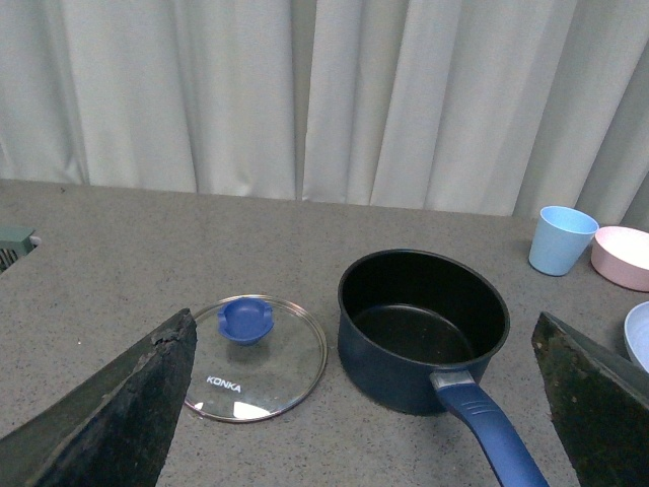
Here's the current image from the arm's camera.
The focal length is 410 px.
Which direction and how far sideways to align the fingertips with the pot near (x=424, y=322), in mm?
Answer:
Something like 111mm right.
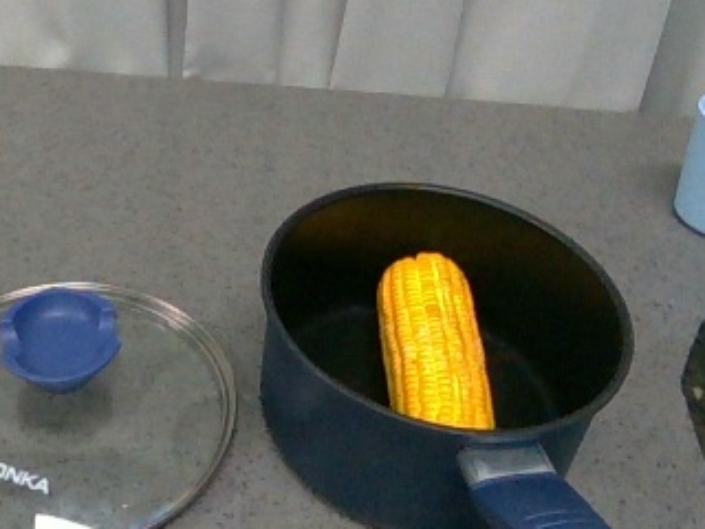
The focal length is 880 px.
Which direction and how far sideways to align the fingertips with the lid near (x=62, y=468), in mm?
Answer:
Something like 88mm left.
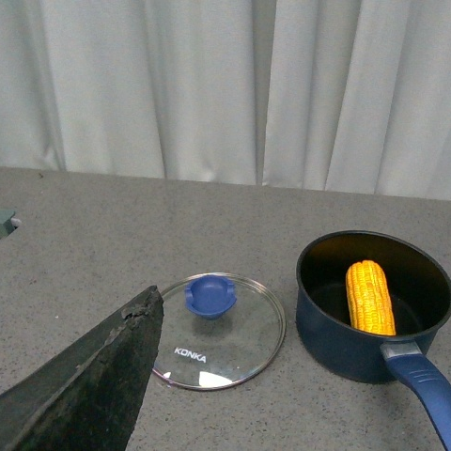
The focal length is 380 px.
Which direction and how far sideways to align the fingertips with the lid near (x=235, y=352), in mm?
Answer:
Something like 60mm left.
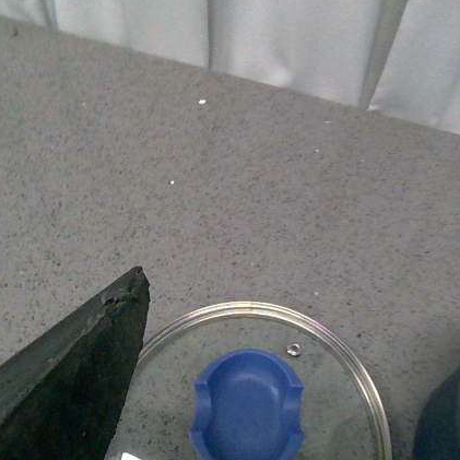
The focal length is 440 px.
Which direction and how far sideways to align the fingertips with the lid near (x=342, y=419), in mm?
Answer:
Something like 24mm right.
